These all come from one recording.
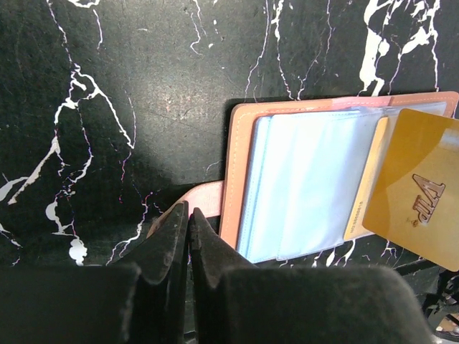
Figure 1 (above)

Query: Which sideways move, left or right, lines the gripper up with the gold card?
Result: right
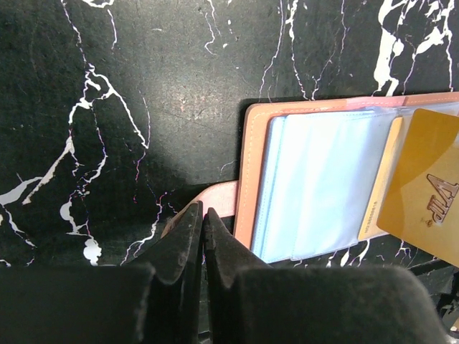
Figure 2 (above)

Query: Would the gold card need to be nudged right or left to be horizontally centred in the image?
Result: left
